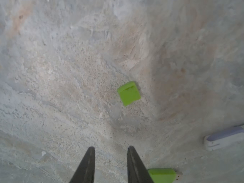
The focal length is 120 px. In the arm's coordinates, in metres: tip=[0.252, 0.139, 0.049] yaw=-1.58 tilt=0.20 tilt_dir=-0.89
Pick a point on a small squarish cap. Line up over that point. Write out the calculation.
Small squarish cap: at (129, 93)
Going straight down, the gripper lands at: (106, 119)
Gap right in the image ~ 0.022 m
Gap up in the image ~ 0.032 m
Image right, in the arm's axes = (cos(yaw), sin(yaw)) = (cos(-1.58), sin(-1.58)) = (-0.009, -1.000)
Image up, in the arm's axes = (-sin(yaw), cos(yaw)) = (1.000, -0.009)
Move = gap right * image right + gap up * image up = 0.022 * (-0.009, -1.000) + 0.032 * (1.000, -0.009) = (0.032, -0.022) m
Goal = tip + move = (0.252, 0.139) + (0.032, -0.022) = (0.284, 0.117) m
Distance to move = sqrt(0.032**2 + (-0.022)**2) = 0.039 m
Lined up to begin with (within 0.02 m)? 0.039 >= 0.02, so no
